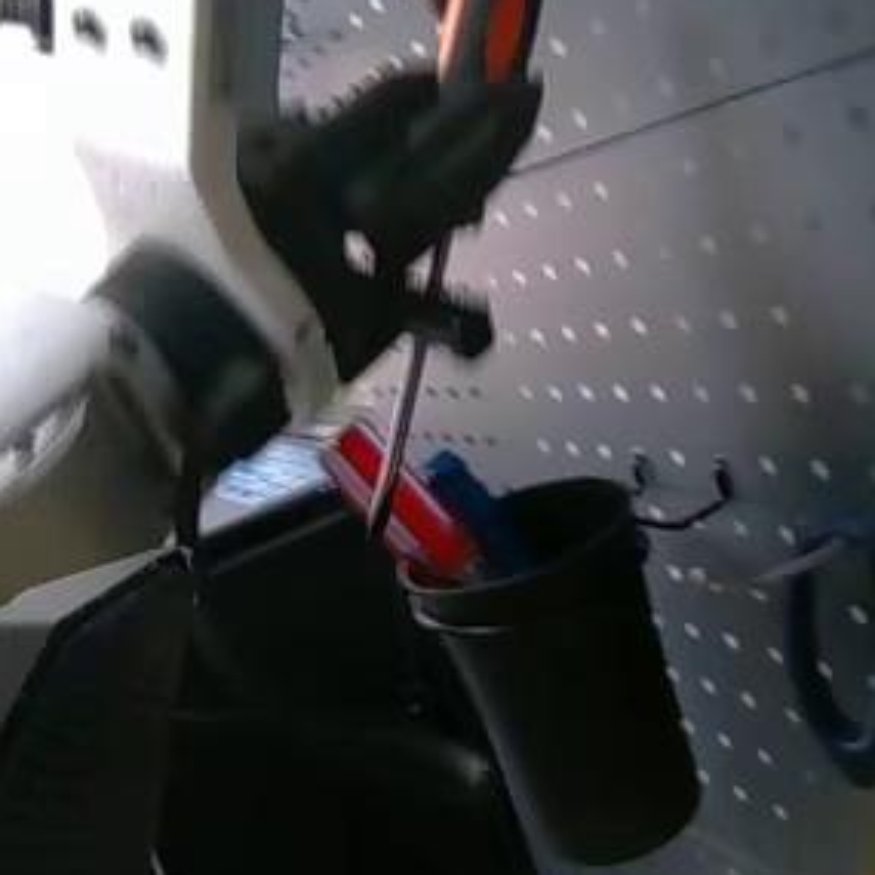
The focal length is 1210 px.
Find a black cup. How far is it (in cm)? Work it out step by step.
Pixel: (566, 664)
Endpoints: (484, 724), (657, 630)
Span in pixels = √((657 - 484)² + (724 - 630)²) = 197 px
Physical span ≈ 6.5 cm
Depth = focal length × physical span / span in pixels = 1210 × 6.5 / 197 = 39.9 cm
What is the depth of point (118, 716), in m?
0.086
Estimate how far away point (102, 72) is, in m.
0.225
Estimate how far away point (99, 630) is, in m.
0.085
